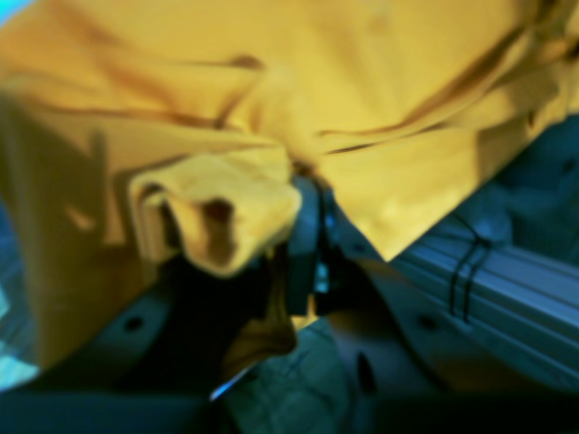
dist the spot at pixel (x=334, y=31) to the grey metal rail at pixel (x=531, y=289) in metres? Format: JSON
Answer: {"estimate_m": 0.240}
the camera and the grey metal rail at pixel (x=531, y=289) less than 0.5 m apart? Format: JSON
Answer: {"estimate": true}
Find the real distance, not the image one, between the spot at pixel (x=107, y=349) and the spot at pixel (x=527, y=87). Give it in metres. Format: JSON
Answer: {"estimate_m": 0.322}
Judge whether the spot at pixel (x=527, y=87) lies more than 0.2 m away from the camera. Format: JSON
Answer: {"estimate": true}
Where along the depth axis is the spot at pixel (x=477, y=18), counting from the camera in metres? Format: JSON
Answer: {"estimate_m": 0.213}
How far from the spot at pixel (x=502, y=290) is the spot at pixel (x=459, y=292) in metres? Format: JSON
Answer: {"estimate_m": 0.035}
Taking 0.5 m as the threshold, is the spot at pixel (x=459, y=292) beyond it from the camera? Format: JSON
Answer: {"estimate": false}
